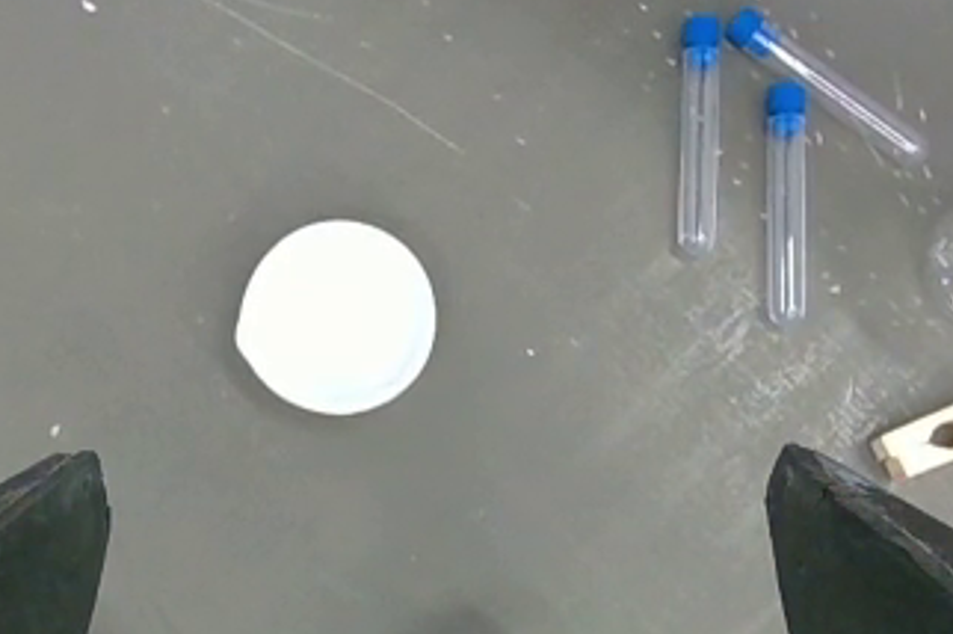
Q: how far till the fingertips are even with the blue cap at column 747, row 28
In m, please.
A: 0.28 m
Q: Which direction, left or right, aligns the end effector with the blue cap at column 747, row 28?
A: right
